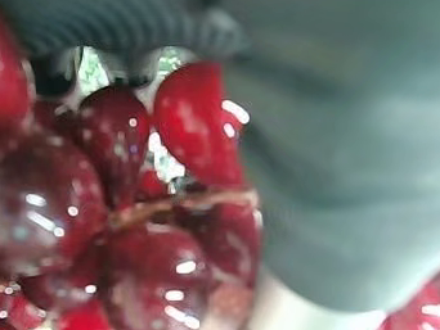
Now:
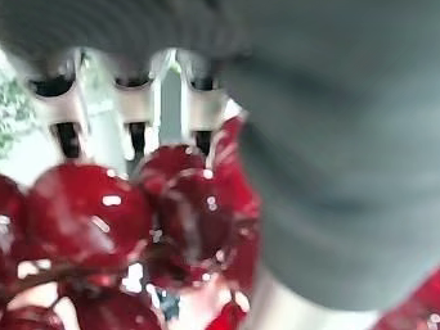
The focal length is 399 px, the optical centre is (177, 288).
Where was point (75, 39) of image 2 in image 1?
on the gripper
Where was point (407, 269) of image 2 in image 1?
on the gripper
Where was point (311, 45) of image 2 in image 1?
on the gripper
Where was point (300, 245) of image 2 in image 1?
on the gripper
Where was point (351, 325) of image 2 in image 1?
on the gripper
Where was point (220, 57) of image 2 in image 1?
on the gripper
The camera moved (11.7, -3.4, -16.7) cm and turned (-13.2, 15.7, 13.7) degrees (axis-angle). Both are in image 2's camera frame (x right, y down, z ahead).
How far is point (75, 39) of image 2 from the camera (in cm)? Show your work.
Same point in image 1: it moves with the camera, so can't triangulate
Depth ≈ 7.0 cm
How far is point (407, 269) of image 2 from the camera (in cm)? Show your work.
Same point in image 1: it moves with the camera, so can't triangulate
Depth ≈ 6.0 cm
